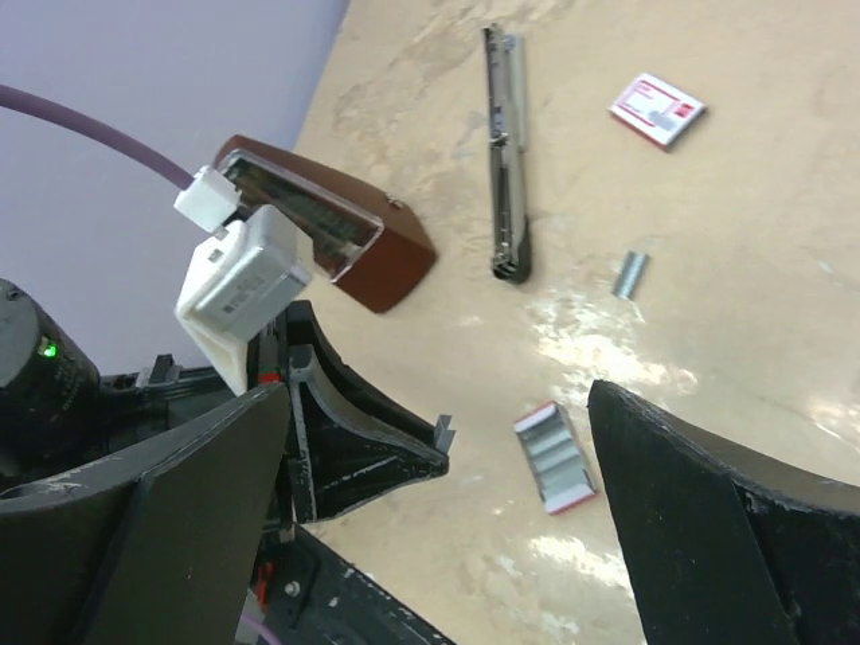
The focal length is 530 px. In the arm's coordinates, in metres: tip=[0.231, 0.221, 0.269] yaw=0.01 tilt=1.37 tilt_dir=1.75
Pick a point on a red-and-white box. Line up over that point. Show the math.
Red-and-white box: pixel (652, 106)
Spot straight below the gripper: (698, 491)
Error right in the picture: about 0.030 m, after correcting for the viewing angle (in raw pixels, the point is left of the landing spot)
Error up in the picture: about 0.284 m
Picture right, in the arm's axes = (cos(yaw), sin(yaw)) = (cos(0.01), sin(0.01)) = (1.000, 0.010)
Picture up, in the arm's axes = (-sin(yaw), cos(yaw)) = (-0.010, 1.000)
Move = error right * picture right + error up * picture up = 0.030 * (1.000, 0.010) + 0.284 * (-0.010, 1.000) = (0.027, 0.284) m
New position = tip + move = (0.231, 0.221) + (0.027, 0.284) = (0.258, 0.505) m
Length of the move = sqrt(0.027^2 + 0.284^2) = 0.285 m
Already lined up (within 0.02 m)? 0.285 >= 0.02, so no
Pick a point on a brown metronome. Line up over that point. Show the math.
Brown metronome: pixel (374, 249)
Spot straight below the gripper: (698, 491)
Error right in the picture: about -0.217 m
Error up in the picture: about 0.227 m
Picture right, in the arm's axes = (cos(yaw), sin(yaw)) = (cos(0.01), sin(0.01)) = (1.000, 0.010)
Picture up, in the arm's axes = (-sin(yaw), cos(yaw)) = (-0.010, 1.000)
Move = error right * picture right + error up * picture up = -0.217 * (1.000, 0.010) + 0.227 * (-0.010, 1.000) = (-0.219, 0.225) m
New position = tip + move = (0.231, 0.221) + (-0.219, 0.225) = (0.012, 0.446) m
Length of the move = sqrt((-0.219)^2 + 0.225^2) = 0.314 m
Already lined up (within 0.02 m)? 0.314 >= 0.02, so no
